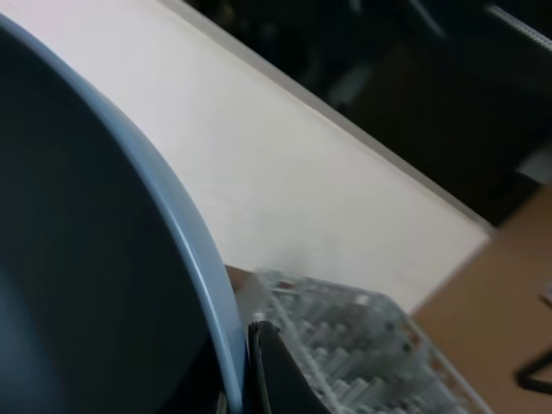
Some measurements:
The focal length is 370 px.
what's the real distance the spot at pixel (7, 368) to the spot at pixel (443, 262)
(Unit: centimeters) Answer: Best guess: 115.7 centimeters.
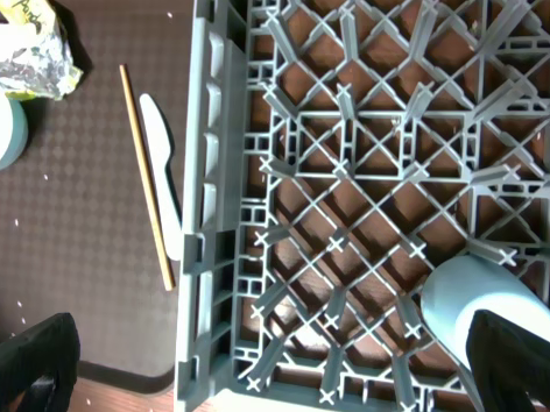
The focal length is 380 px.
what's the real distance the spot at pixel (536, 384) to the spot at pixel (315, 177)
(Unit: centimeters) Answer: Best guess: 28.2 centimeters.
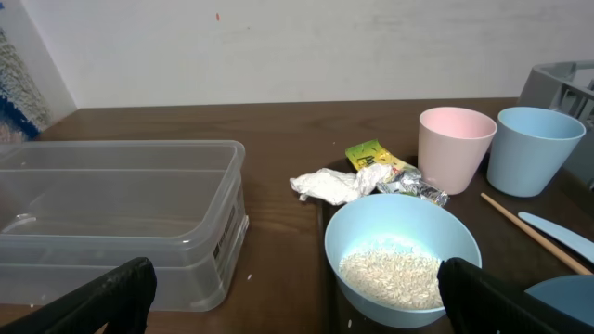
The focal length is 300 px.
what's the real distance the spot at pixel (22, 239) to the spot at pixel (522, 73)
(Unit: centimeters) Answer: Best guess: 73.2 centimeters.
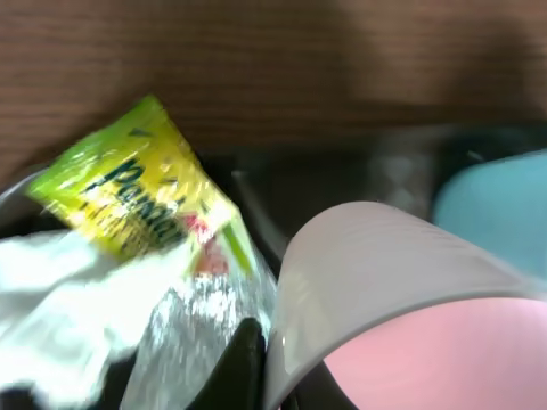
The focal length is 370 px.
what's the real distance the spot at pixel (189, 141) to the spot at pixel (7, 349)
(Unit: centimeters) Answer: Best guess: 11.1 centimeters.
